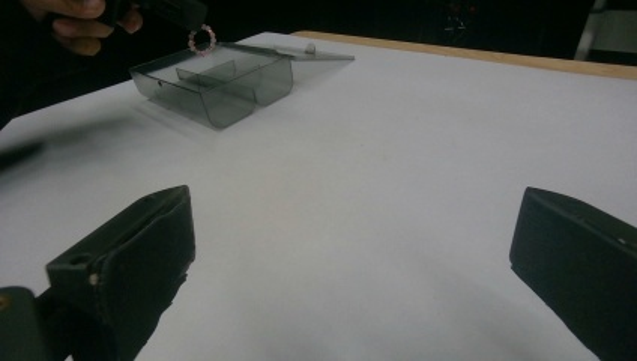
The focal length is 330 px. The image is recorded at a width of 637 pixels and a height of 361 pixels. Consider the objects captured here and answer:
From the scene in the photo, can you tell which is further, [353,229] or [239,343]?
[353,229]

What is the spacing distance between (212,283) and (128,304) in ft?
0.445

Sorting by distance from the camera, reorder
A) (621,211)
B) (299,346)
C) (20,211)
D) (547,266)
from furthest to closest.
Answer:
(20,211), (621,211), (299,346), (547,266)

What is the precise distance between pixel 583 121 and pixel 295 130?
255 mm

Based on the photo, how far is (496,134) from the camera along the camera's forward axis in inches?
10.93

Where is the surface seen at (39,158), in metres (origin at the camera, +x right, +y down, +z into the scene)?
(-0.296, -0.023, 0.345)

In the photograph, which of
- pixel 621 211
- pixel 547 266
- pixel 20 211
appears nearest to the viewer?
pixel 547 266

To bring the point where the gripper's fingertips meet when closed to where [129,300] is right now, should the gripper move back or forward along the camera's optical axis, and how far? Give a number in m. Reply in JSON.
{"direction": "back", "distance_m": 0.050}

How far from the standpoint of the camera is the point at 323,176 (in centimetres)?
25.8

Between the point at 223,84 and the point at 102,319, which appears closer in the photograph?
the point at 102,319

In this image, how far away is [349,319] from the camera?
162 millimetres

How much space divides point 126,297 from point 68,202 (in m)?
0.277

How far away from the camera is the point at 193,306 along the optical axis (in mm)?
179

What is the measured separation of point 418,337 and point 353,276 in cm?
4.6

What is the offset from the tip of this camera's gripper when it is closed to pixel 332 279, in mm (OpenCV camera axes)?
(-1, 49, 70)

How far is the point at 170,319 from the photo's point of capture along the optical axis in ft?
0.572

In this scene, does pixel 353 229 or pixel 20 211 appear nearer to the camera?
pixel 353 229

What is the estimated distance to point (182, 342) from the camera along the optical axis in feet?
0.536

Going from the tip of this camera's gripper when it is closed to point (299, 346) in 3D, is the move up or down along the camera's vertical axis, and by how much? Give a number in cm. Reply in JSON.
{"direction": "down", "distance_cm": 7.2}

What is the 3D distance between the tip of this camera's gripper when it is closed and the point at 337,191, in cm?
13.0

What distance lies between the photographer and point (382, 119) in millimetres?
321

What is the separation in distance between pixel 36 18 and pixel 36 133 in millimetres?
182

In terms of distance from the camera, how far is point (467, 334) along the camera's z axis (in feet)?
0.487

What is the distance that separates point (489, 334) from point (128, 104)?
1.567 feet

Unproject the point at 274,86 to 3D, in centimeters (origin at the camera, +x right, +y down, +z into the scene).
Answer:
(-5.1, -10.9, 37.9)

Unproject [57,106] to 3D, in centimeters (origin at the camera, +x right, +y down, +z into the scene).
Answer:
(-38.2, -10.9, 47.6)

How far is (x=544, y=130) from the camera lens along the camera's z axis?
0.274 meters
